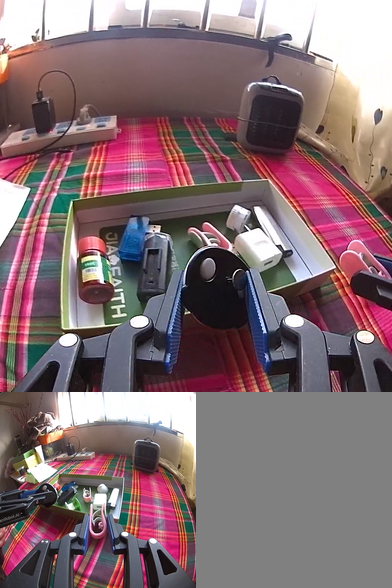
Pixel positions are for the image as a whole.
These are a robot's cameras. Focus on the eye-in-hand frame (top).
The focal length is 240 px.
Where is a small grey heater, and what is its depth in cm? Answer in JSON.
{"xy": [270, 117], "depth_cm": 39.9}
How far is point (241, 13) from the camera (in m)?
0.44
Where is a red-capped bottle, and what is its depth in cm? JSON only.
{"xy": [93, 274], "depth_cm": 16.9}
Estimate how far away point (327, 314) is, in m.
0.21
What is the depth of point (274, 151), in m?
0.44
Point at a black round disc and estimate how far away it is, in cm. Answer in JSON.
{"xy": [214, 299], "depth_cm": 10.9}
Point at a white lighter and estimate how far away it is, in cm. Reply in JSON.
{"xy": [270, 228], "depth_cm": 27.5}
